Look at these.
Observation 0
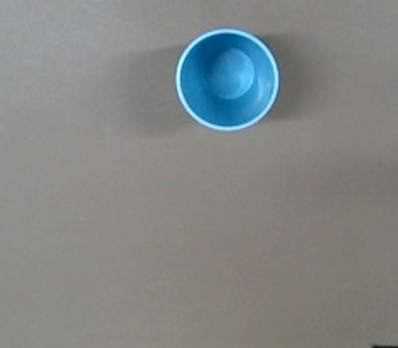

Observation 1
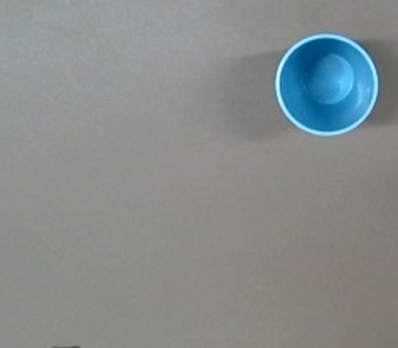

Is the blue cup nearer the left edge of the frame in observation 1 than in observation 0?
no
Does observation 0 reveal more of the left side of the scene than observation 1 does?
no
